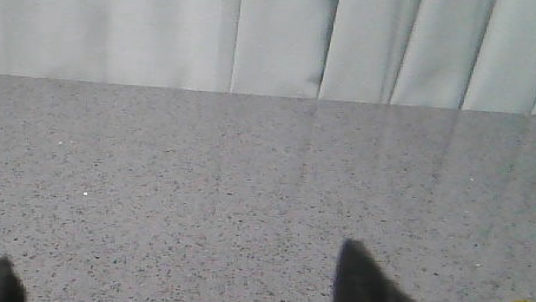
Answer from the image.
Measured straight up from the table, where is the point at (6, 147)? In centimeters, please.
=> 0.0 cm
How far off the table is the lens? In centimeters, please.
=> 26.1 cm
